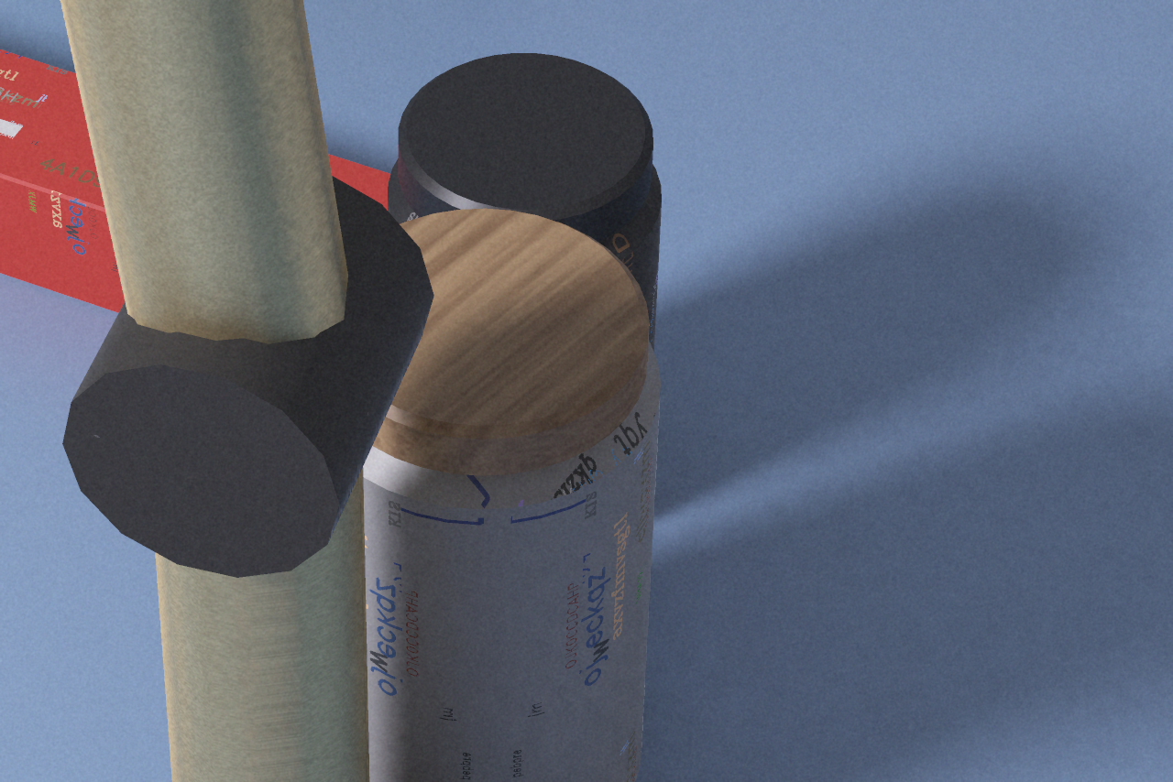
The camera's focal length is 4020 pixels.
Tell me how far into the scene the jar at 513,514 sits, measured from the camera. Give it in m. Roughly is fine. Just the number.
0.85

Between the spot at 459,10 and the spot at 137,10, which is nearer the lens?
spot at 137,10

Note to self: check how much farther the spot at 991,206 is from the camera than the spot at 269,733. Give it in m. Roughly is fine. Just the number.
0.29

How far from the spot at 585,330 is the spot at 698,680, in m? Roughly is fine. Just the number.
0.16

Which is nearer to the camera, would you say: the spot at 585,330 or the spot at 662,374?
spot at 585,330

